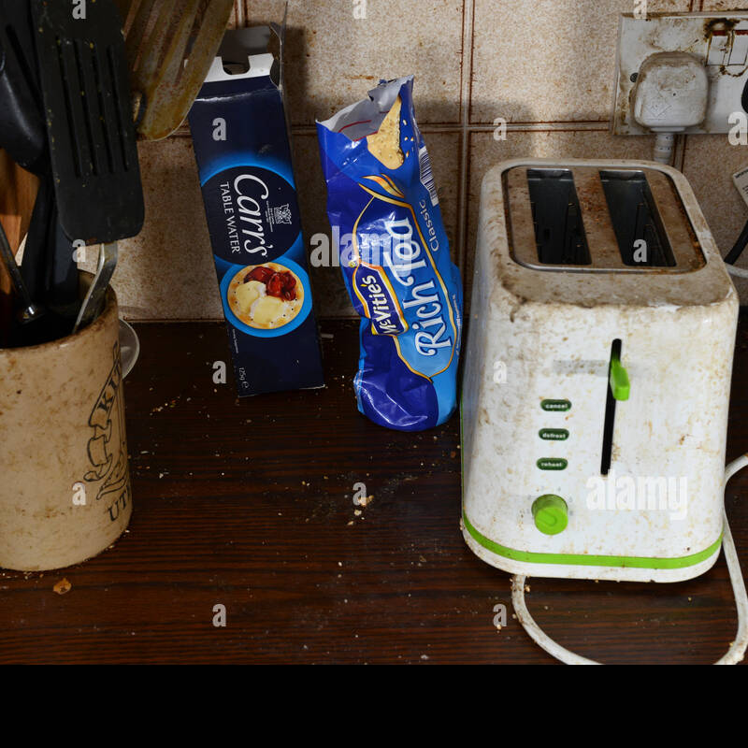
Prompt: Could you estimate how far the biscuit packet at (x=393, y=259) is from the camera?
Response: about 90.5 cm

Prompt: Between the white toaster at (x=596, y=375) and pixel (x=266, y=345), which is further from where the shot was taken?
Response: pixel (x=266, y=345)

